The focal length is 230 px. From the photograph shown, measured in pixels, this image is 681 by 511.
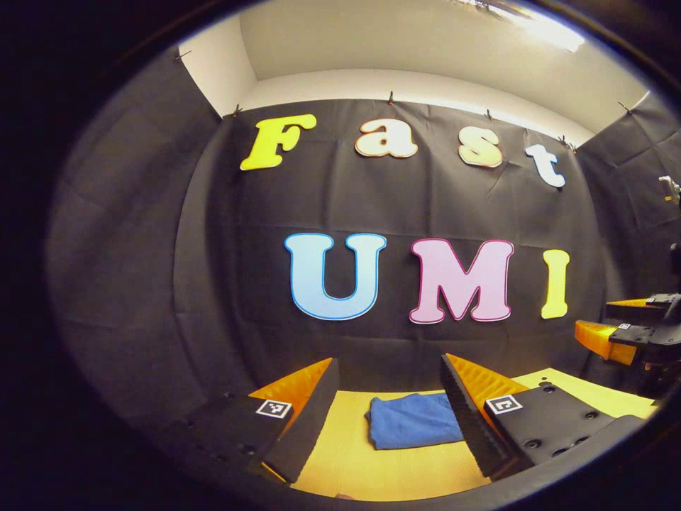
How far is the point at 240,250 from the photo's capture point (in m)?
0.763

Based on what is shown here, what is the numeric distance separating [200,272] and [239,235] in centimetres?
23.3

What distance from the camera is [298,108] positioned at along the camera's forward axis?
0.797 m

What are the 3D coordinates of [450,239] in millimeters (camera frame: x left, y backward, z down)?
(-349, -662, -61)

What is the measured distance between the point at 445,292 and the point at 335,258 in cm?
36.7

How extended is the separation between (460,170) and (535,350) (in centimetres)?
84.3

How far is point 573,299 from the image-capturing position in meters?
0.522

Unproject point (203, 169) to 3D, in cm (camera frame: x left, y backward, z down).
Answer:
(62.2, -79.7, -42.2)

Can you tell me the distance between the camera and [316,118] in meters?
0.767

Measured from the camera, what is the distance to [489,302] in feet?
1.969

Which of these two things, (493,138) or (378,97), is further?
(378,97)

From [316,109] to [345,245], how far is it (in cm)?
68.8

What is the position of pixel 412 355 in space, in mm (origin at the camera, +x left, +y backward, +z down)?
(-228, -659, 380)

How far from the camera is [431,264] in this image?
2.142ft

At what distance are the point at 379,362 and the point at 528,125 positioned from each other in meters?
1.505

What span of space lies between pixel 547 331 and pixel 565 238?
0.436 meters

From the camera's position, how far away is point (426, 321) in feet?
2.113

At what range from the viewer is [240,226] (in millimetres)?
770

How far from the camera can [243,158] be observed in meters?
0.800
